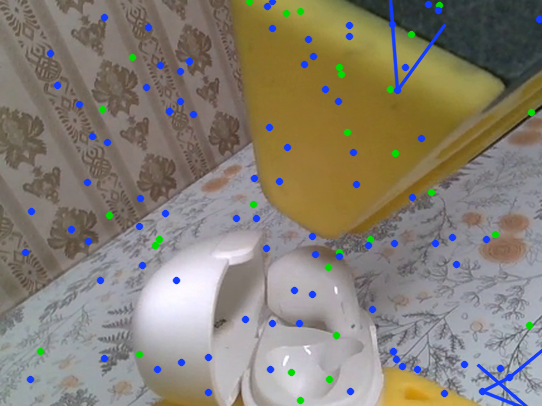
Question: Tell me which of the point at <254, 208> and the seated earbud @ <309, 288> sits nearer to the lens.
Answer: The seated earbud @ <309, 288>.

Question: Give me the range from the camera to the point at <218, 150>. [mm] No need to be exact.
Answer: Around 804 mm.

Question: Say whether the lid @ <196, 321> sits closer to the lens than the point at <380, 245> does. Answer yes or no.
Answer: Yes.

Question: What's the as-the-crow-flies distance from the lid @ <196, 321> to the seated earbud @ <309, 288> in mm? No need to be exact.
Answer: Around 25 mm.

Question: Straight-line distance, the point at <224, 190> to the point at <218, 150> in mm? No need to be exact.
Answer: Around 142 mm.

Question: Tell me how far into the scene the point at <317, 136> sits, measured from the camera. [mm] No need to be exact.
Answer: Around 63 mm.

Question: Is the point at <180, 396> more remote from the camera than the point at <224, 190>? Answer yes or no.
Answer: No.

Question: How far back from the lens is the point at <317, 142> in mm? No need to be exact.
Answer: Around 63 mm.

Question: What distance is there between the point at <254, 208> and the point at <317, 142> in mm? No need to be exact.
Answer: Around 553 mm.

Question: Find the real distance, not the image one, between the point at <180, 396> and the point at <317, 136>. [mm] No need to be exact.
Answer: Around 39 mm.

